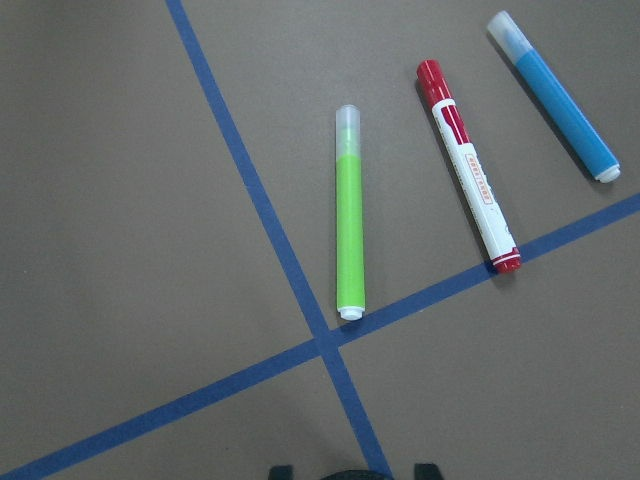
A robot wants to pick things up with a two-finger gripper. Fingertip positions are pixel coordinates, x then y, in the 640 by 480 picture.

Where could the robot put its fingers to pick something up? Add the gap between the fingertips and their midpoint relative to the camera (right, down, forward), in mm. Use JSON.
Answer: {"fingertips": [[434, 170], [490, 156]], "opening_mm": 37, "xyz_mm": [89, -49, 290]}

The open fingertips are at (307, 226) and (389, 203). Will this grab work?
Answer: Yes

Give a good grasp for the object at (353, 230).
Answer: [[317, 209], [379, 209]]

